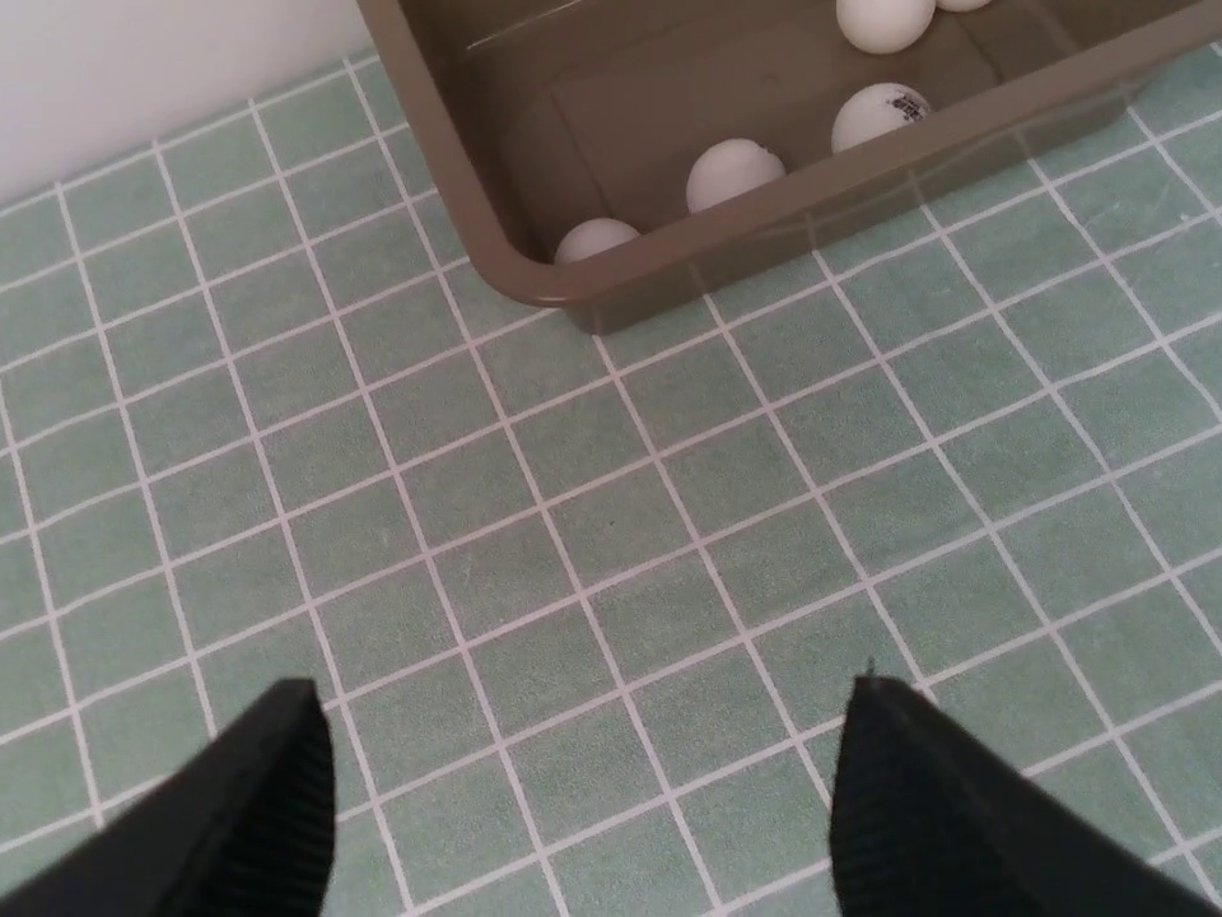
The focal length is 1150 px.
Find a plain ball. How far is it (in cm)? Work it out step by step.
Location: (735, 167)
Opposite edges: (687, 187), (770, 152)
Span in the image = √((770 − 687)² + (187 − 152)²) = 90 px
Actual span ≈ 3.5 cm
Depth = focal length × actual span / span in the image = 1150 × 3.5 / 90 = 44.7 cm
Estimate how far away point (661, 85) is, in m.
0.51
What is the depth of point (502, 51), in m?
0.52
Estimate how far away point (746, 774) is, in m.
0.39
